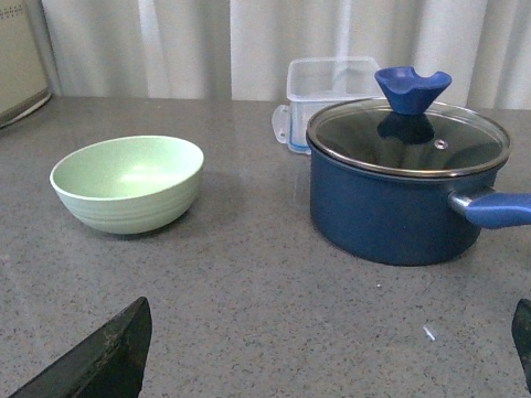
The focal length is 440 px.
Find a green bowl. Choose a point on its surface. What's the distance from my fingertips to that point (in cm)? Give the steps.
Where the fingertips would meet: at (322, 309), depth ≈ 10.0 cm
Green bowl: at (128, 184), depth ≈ 46.0 cm
Forward = object depth − fingertip depth = 46.0 − 10.0 = 36.0 cm
Right of the fingertips ≈ -17.5 cm
Down from the fingertips ≈ -5.1 cm
Total distance = √(forward² + right² + down²) = √(36.0² + (-17.5)² + (-5.1)²) = 40.4 cm
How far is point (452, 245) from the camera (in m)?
0.354
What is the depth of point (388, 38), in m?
0.686
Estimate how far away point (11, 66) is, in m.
0.656
